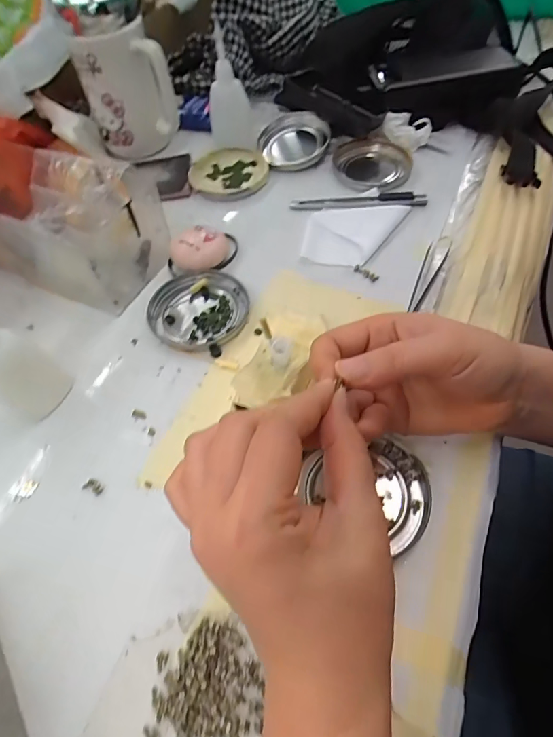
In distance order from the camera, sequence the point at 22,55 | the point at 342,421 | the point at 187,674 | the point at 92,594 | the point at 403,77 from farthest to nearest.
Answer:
the point at 403,77 → the point at 22,55 → the point at 92,594 → the point at 187,674 → the point at 342,421

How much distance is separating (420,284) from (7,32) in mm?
475

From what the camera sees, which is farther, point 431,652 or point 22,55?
point 22,55

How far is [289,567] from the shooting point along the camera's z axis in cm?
13.6

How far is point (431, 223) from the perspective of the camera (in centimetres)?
37.6

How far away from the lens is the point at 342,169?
0.44 metres

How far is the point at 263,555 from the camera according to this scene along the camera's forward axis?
0.14m

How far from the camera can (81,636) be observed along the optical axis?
22.1 cm

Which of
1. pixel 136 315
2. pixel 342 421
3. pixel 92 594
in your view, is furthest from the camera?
pixel 136 315

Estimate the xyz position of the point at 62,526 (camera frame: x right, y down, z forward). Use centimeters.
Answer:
(-12.8, 9.5, 25.1)

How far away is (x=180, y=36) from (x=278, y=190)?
11.47 inches

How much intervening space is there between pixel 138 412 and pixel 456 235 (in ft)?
0.98

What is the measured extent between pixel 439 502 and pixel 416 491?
0.59 inches

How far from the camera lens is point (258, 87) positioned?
50.9cm

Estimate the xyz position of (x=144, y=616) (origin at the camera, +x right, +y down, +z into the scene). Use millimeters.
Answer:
(-71, 133, 224)

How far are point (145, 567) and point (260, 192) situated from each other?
1.126 ft

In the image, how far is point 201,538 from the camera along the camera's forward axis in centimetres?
15.0

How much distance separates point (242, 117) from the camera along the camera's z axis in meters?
0.46

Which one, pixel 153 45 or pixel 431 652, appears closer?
pixel 431 652

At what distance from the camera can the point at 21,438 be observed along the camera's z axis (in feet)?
0.95

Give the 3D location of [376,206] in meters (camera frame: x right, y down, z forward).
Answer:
(0.092, -0.150, 0.387)

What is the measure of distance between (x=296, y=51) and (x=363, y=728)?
2.139 ft

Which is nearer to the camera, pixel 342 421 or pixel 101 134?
pixel 342 421
